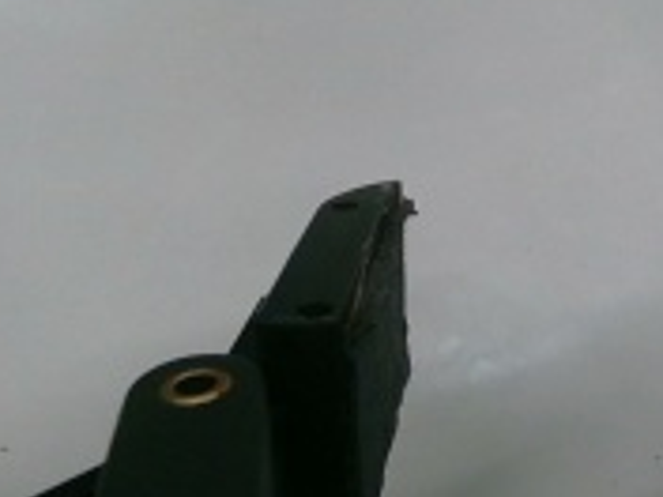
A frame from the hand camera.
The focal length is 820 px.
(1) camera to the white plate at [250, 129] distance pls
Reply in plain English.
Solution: From the viewpoint of this photo, the white plate at [250, 129] is 17.5 cm away.
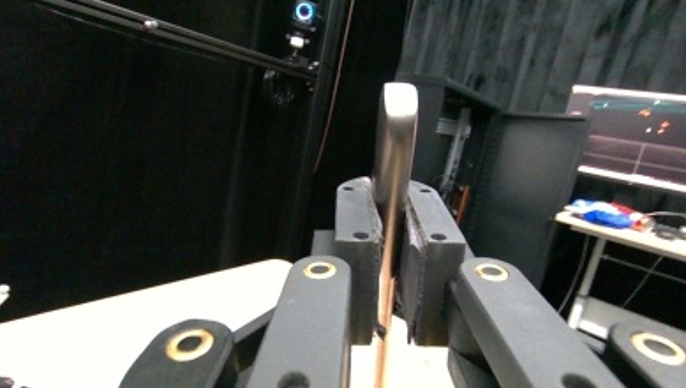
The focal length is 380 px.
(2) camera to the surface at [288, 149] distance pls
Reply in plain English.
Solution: From the viewpoint of this photo, the surface at [288, 149] is 157.6 cm away.
